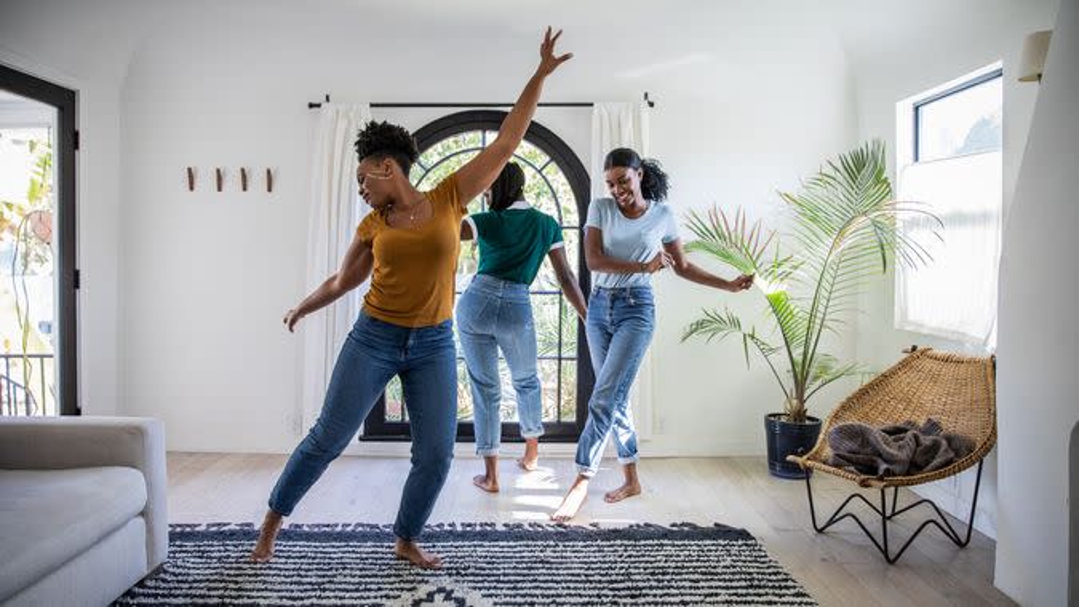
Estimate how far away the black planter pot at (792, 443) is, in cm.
413.3
